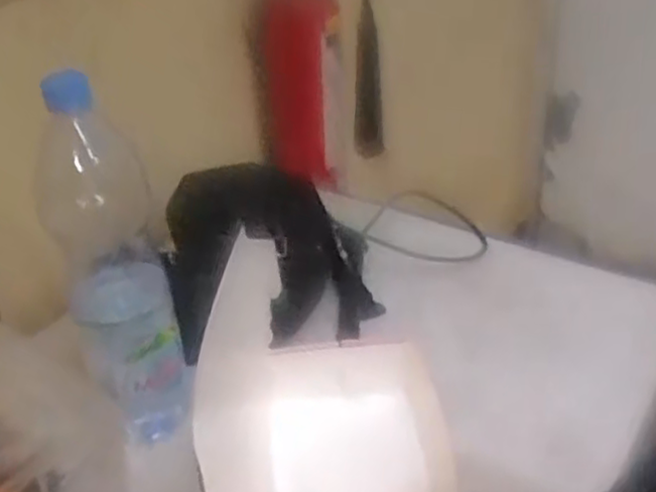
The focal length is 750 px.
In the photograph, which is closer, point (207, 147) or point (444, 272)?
point (444, 272)

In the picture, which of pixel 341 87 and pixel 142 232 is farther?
pixel 341 87

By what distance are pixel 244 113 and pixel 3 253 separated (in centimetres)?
40.3

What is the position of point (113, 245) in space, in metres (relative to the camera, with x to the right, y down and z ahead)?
(-0.174, 0.000, 0.604)

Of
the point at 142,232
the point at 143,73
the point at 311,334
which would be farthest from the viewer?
the point at 143,73

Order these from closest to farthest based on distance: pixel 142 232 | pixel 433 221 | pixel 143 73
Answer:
pixel 142 232, pixel 433 221, pixel 143 73

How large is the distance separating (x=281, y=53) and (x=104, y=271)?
448mm

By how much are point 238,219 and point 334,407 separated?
271 millimetres

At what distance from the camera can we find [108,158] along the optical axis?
21.81 inches

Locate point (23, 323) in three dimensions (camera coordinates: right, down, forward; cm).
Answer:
(-32.5, 8.2, 79.7)

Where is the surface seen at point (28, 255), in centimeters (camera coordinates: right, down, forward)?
(-30.8, 1.0, 76.8)

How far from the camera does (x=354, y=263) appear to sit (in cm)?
79.7

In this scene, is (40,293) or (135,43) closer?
(40,293)

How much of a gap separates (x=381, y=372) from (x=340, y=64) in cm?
50.5

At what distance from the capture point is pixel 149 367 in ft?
2.048

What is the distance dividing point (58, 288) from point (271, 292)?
342 millimetres

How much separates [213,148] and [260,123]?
8.4 centimetres

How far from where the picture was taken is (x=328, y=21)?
2.930ft

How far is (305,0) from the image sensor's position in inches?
34.72

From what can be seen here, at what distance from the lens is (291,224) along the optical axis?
2.538 feet

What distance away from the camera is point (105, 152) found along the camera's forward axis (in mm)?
551

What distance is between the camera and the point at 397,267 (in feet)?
2.624

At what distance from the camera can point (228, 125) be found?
1059 millimetres
